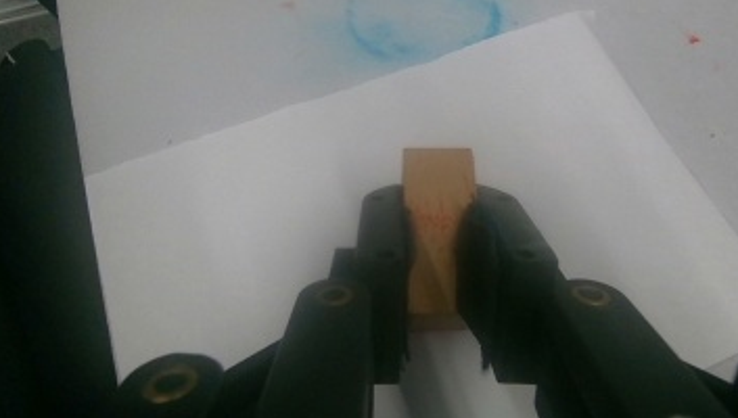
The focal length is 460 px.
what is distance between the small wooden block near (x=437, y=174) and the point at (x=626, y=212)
The distance of the small wooden block near (x=437, y=174) from the point at (x=626, y=212) is about 5.6 cm.
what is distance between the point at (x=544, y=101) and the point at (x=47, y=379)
The distance of the point at (x=544, y=101) from the point at (x=47, y=379) is about 14.6 cm.
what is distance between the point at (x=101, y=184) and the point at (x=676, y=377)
The distance of the point at (x=101, y=184) from the point at (x=676, y=377) is about 12.9 cm.
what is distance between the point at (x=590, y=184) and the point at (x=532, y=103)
The distance of the point at (x=590, y=184) from the point at (x=532, y=103) is about 2.9 cm.
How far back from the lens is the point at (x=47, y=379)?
The point at (x=47, y=379) has a depth from the camera of 11.2 cm.
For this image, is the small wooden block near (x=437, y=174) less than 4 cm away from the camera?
no
